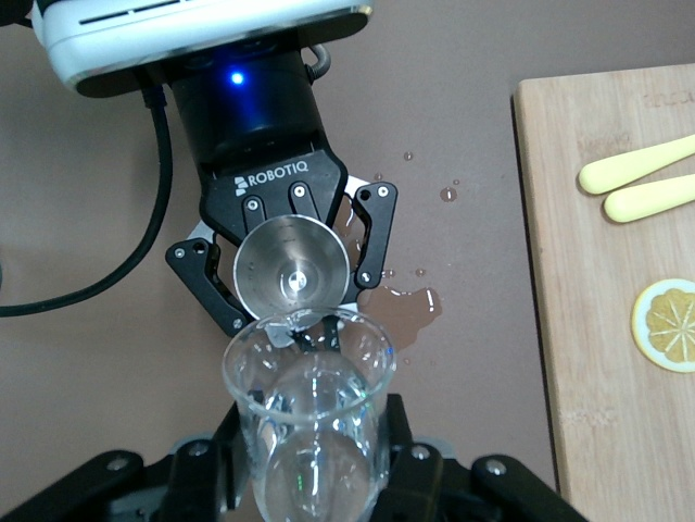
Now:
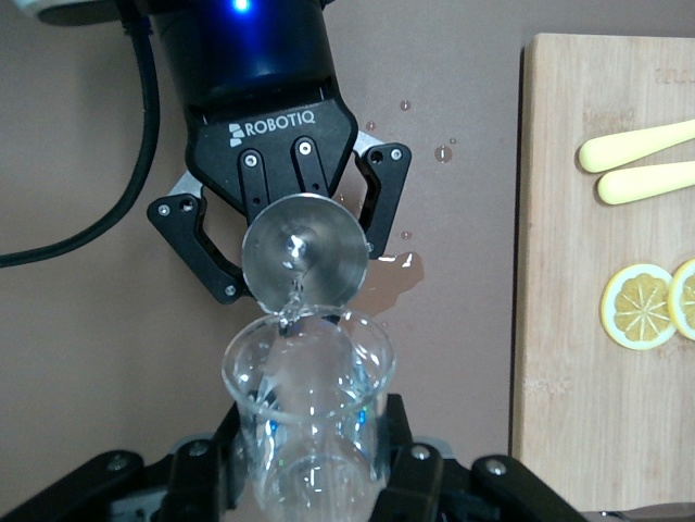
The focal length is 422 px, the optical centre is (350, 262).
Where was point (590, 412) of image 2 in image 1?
[643, 447]
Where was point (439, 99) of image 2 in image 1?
[439, 147]
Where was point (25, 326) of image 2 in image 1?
[82, 378]
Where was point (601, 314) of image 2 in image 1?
[633, 335]
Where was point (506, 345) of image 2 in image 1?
[537, 376]
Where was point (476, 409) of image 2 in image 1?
[513, 449]
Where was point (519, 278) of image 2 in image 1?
[540, 305]
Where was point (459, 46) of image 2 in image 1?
[452, 101]
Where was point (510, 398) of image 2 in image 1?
[551, 435]
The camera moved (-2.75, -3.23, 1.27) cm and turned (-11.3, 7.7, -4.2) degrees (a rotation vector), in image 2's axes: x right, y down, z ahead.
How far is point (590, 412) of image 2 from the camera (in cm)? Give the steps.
Match in image 1: (643, 447)
Lens distortion: small
With the camera's turn undone = (643, 447) rotated by (11.3, -7.7, 4.2) degrees = (541, 361)
Parallax in y = 361 − 412 = -51 px
Pixels from centre = 361 − 262 = 99 px
Depth = (focal length × move down − pixels from centre × move ahead) ÷ parallax = (422 × (-3.23) − 99 × 1.27) ÷ (-51) = (-1363.06 − 125.73) ÷ (-51) = -1488.79 ÷ (-51) = 29.2 cm
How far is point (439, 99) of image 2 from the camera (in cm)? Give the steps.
Match in image 1: (439, 147)
Lens distortion: small
With the camera's turn undone = (439, 147) rotated by (11.3, -7.7, 4.2) degrees = (397, 60)
Parallax in x = 397 − 439 = -42 px
Pixels from centre = 397 − 350 = 47 px
Depth = (focal length × move right − pixels from centre × move ahead) ÷ parallax = (422 × (-2.75) − 47 × 1.27) ÷ (-42) = (-1160.5 − 59.69) ÷ (-42) = -1220.19 ÷ (-42) = 29.1 cm
